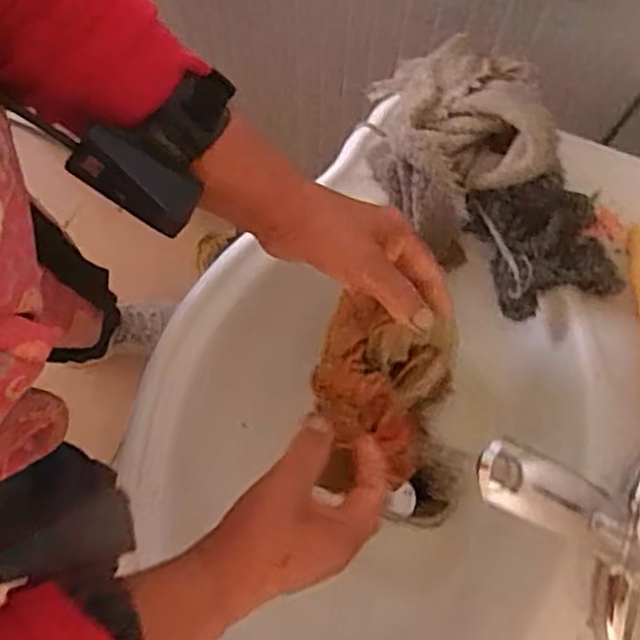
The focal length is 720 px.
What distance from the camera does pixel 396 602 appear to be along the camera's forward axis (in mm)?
592

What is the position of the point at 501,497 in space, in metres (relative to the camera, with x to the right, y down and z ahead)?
(0.113, 0.108, 0.482)

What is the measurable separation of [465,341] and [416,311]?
268 millimetres

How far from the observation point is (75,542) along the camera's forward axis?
1.271 feet

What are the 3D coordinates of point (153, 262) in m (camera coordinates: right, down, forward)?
(-0.298, -0.106, 1.275)

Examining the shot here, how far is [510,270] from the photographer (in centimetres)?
55.4

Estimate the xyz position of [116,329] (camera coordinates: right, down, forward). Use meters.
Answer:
(-0.343, 0.012, 1.218)

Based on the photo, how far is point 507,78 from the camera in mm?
576

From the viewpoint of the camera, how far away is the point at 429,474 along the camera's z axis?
675 millimetres

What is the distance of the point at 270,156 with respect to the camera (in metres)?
0.415

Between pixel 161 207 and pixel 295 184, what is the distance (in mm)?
83

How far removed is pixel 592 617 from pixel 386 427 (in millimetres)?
184

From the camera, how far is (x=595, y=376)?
562 millimetres

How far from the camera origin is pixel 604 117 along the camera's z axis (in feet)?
2.161

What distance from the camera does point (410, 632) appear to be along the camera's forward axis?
1.868 feet

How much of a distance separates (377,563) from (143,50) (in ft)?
1.455
